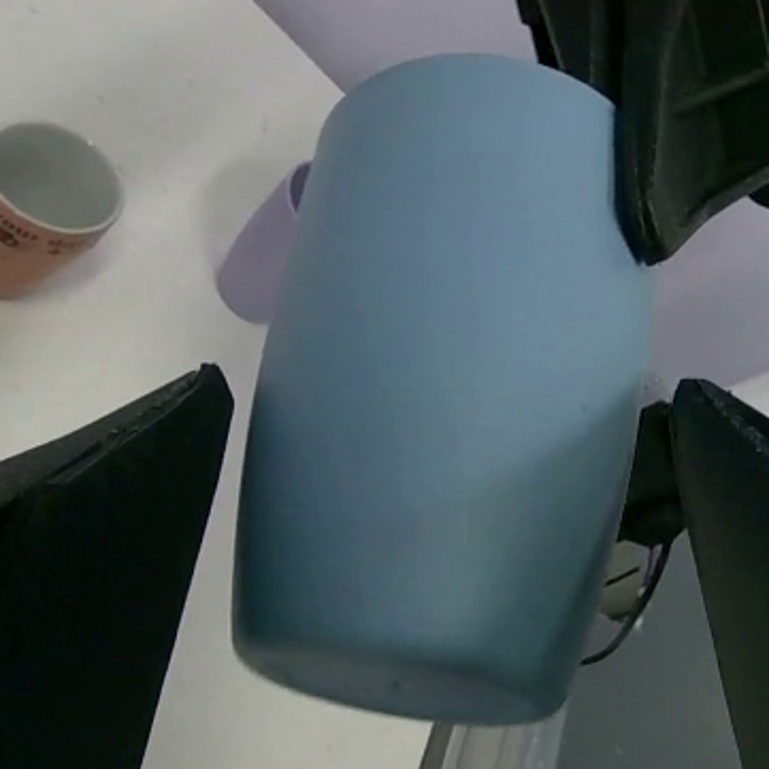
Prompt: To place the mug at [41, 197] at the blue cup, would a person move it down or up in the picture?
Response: down

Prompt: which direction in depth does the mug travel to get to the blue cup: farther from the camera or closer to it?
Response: closer

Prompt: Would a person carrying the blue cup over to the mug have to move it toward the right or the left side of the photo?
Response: left

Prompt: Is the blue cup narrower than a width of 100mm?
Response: yes

